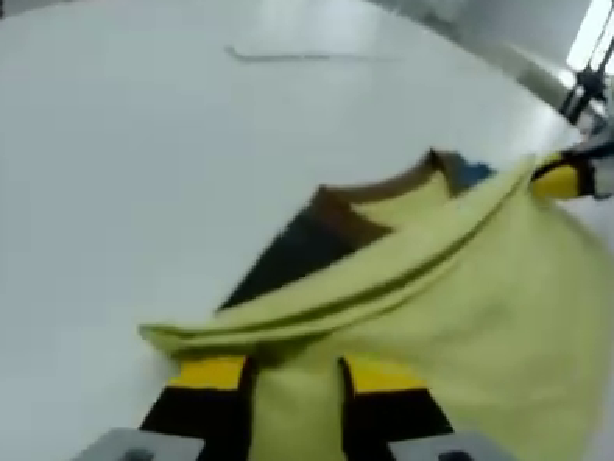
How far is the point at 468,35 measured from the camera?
13.031 feet

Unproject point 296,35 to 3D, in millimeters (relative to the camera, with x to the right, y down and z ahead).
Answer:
(-13, -302, 449)

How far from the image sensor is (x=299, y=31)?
465 millimetres

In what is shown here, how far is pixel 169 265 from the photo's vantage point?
15.2 centimetres

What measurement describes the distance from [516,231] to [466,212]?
59 mm

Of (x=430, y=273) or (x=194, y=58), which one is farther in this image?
(x=194, y=58)

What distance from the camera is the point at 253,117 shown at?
0.256m

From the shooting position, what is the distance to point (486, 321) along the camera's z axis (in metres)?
0.155

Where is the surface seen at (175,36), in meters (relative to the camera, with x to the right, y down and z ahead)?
(-0.173, -0.257, 0.361)

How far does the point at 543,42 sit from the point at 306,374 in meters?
5.141

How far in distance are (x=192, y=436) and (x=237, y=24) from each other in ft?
1.757

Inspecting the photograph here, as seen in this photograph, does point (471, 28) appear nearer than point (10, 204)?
No

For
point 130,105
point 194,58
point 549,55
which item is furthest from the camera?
point 549,55

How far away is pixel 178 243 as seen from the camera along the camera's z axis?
0.162 m

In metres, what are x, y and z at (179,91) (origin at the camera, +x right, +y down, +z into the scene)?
(-0.113, -0.125, 0.263)

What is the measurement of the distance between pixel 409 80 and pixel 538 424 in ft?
1.403

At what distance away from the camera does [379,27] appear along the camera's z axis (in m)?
0.637

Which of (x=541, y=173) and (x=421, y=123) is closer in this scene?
(x=541, y=173)

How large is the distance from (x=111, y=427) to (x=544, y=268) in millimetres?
279

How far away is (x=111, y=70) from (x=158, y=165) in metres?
0.180

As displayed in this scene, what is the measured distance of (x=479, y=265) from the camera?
0.182m

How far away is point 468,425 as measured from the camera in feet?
0.378

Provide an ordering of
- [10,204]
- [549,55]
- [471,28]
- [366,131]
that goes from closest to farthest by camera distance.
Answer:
[10,204] → [366,131] → [549,55] → [471,28]
